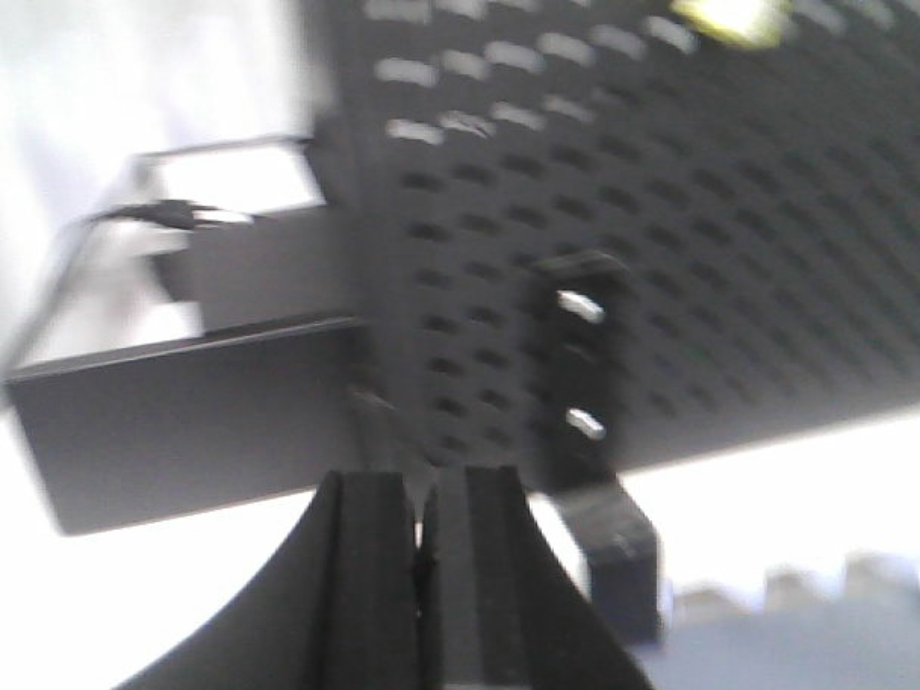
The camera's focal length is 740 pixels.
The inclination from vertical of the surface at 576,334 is 7°.
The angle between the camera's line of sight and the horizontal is 33°.
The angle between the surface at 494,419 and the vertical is 6°.
